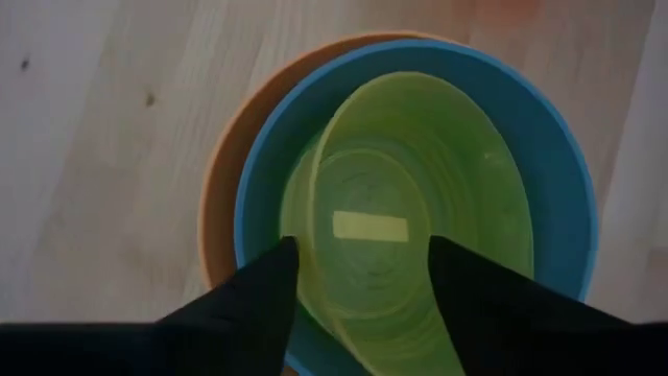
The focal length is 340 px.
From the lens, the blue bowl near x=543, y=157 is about 6.0 inches away.
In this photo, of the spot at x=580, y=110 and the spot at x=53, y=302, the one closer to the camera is the spot at x=53, y=302.
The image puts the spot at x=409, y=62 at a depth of 5.8 inches.
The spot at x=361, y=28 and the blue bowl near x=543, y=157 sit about 5.4 inches from each other.
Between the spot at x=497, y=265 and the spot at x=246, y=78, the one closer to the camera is the spot at x=497, y=265.
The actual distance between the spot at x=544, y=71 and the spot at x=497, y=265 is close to 8.5 inches.
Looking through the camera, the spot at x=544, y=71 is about 9.3 inches away.
